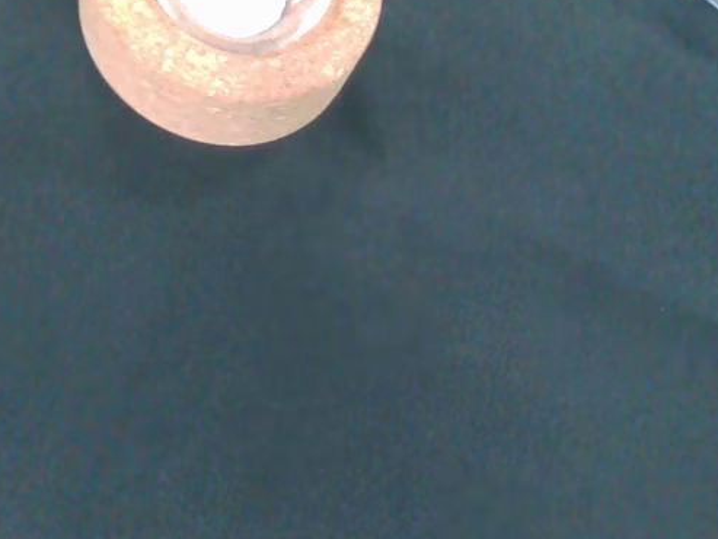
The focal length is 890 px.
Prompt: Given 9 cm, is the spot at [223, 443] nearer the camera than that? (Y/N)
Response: N.

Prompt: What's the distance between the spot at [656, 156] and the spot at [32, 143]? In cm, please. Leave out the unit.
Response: 19.1

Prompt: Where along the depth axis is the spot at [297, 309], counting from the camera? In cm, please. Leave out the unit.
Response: 24.0

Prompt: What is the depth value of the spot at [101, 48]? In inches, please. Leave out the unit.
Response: 8.8

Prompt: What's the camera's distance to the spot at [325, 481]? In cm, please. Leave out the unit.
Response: 23.1

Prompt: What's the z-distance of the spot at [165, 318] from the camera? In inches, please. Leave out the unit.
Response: 9.0

